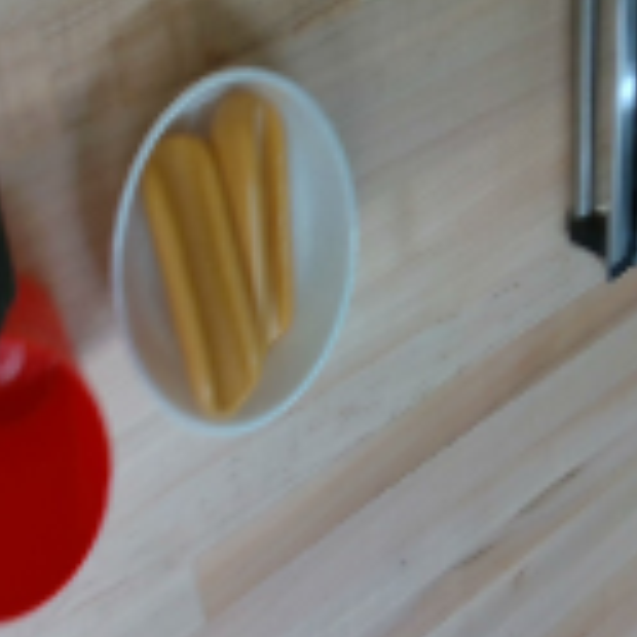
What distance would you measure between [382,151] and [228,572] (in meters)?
0.21

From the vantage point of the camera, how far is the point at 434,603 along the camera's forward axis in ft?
1.54

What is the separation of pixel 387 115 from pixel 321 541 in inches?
7.98

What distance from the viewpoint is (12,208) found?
0.28 m

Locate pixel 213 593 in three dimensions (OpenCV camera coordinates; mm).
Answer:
(-63, 123, 381)

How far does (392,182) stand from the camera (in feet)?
1.18

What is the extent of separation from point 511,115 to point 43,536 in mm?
301

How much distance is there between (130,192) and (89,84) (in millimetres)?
39

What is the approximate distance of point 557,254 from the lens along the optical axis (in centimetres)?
42.8

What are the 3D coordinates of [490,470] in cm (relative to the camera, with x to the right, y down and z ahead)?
(12.4, 8.2, 45.8)

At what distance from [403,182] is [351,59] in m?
0.06

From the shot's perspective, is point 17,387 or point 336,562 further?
point 336,562

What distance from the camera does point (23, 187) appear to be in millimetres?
277

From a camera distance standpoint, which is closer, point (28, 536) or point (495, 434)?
point (28, 536)

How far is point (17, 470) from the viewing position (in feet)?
0.92

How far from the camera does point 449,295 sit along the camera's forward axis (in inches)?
15.71

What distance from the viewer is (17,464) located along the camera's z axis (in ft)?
0.93

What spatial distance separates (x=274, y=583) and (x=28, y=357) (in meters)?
0.18

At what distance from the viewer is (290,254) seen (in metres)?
0.33

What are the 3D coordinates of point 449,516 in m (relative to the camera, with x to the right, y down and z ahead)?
(0.093, 0.105, 0.452)

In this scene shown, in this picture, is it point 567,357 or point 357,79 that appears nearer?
point 357,79
